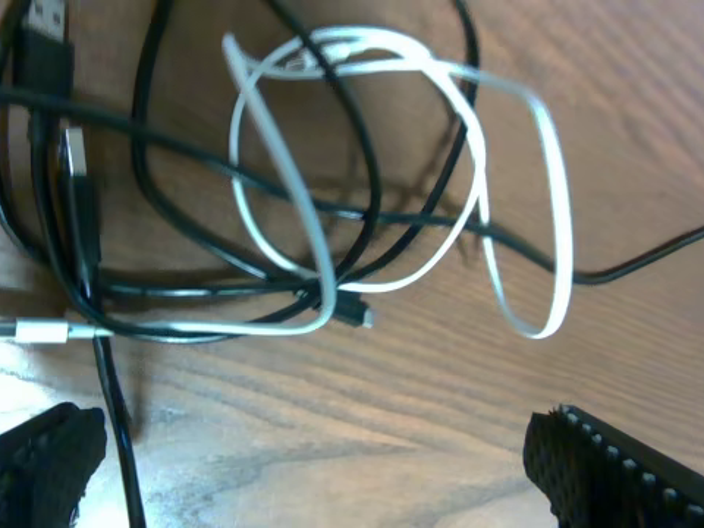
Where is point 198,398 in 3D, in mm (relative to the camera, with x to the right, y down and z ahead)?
(-56, 49, 169)

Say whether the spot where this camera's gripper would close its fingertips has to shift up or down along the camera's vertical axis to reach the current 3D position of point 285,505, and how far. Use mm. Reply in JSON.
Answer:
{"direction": "down", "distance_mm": 64}

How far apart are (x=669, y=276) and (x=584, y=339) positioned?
0.076 meters

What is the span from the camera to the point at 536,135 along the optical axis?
0.232 meters

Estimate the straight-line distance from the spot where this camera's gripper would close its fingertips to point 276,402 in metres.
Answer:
0.094

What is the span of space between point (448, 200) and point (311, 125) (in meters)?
0.070

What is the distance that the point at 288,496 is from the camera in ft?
0.624

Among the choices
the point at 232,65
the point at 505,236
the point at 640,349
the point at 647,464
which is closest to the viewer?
the point at 647,464

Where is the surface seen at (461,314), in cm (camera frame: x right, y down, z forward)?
(4.9, 2.3, 22.1)

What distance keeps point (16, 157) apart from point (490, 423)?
0.225 meters

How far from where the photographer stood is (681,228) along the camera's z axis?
29.1cm

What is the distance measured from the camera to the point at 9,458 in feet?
0.226

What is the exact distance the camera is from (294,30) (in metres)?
0.167

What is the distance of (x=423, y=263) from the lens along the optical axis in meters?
0.209

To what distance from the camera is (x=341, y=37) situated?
0.573 ft

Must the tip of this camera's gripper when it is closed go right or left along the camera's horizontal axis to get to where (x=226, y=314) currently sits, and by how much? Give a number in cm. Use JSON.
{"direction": "left", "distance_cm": 3.8}

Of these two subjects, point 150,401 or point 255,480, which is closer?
point 150,401

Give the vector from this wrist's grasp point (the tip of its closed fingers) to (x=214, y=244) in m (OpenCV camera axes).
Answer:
(-0.040, -0.041, 0.069)

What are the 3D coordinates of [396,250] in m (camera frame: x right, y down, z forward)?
(0.017, -0.006, 0.191)

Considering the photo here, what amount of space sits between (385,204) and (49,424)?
14.5cm

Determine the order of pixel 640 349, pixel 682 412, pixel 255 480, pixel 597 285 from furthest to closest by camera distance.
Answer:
pixel 682 412 → pixel 640 349 → pixel 597 285 → pixel 255 480

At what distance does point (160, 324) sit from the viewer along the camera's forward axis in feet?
0.519

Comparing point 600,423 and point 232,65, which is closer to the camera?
point 600,423

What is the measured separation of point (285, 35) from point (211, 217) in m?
0.072

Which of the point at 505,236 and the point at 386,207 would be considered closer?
the point at 386,207

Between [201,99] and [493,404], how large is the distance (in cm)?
18.9

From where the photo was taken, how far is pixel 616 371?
27.7cm
